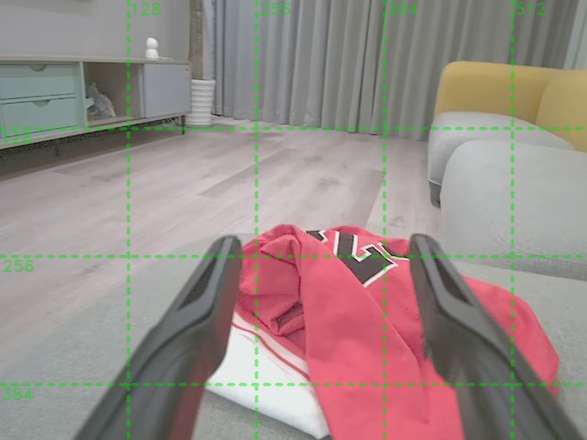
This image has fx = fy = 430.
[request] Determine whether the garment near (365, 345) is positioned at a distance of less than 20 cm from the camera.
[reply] nope
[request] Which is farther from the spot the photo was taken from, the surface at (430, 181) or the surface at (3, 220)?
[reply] the surface at (430, 181)
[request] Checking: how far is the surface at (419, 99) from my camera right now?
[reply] ~350 cm
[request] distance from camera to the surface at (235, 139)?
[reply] ~299 cm
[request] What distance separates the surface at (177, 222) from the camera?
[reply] ~152 cm
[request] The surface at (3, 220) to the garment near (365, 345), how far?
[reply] ~155 cm
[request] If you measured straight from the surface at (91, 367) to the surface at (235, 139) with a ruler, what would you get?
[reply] ~278 cm
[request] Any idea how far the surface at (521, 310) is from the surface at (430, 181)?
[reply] ~169 cm
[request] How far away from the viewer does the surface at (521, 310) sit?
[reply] ~31 cm
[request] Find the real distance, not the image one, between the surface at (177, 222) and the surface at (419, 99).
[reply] ~267 cm
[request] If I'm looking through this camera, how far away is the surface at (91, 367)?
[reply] ~31 cm
